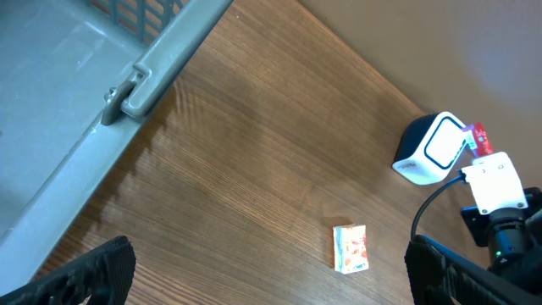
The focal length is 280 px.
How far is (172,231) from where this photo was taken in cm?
37.3

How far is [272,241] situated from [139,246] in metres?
0.187

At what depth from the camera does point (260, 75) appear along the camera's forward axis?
45.7cm

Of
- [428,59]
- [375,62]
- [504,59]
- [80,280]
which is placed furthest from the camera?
[375,62]

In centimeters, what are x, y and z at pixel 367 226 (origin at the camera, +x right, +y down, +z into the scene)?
(17.3, 13.2, 49.6)

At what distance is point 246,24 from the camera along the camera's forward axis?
461 millimetres

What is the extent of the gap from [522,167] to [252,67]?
2.073 ft

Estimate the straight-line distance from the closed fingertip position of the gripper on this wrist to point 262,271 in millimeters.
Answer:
349

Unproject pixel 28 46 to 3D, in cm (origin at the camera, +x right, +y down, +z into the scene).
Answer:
(-29.5, -13.0, 32.9)

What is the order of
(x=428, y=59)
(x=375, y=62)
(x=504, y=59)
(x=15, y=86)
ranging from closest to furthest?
(x=15, y=86) → (x=504, y=59) → (x=428, y=59) → (x=375, y=62)

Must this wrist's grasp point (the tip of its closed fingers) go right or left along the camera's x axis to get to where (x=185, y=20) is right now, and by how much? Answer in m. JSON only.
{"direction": "left", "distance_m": 0.065}

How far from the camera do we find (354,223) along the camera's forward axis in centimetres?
48.6

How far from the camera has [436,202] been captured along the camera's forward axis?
1.868 feet

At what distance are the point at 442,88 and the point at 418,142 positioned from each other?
12.9cm

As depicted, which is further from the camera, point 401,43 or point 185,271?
point 401,43

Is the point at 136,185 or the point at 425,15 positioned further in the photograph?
the point at 425,15

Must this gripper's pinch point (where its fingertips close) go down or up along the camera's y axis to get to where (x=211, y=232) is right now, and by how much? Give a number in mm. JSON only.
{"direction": "down", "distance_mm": 79}

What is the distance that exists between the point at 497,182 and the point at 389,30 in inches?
11.56

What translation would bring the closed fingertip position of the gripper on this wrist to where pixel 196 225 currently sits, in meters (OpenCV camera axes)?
(-0.105, 0.068, 0.291)

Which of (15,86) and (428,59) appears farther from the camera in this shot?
(428,59)

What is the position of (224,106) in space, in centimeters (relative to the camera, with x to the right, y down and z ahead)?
(-7.4, -7.3, 42.6)

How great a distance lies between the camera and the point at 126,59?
369 millimetres

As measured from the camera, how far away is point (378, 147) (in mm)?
530

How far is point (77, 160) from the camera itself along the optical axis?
0.205 meters

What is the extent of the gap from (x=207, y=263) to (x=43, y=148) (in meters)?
0.249

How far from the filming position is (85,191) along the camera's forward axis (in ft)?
0.670

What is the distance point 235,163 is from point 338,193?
19.2cm
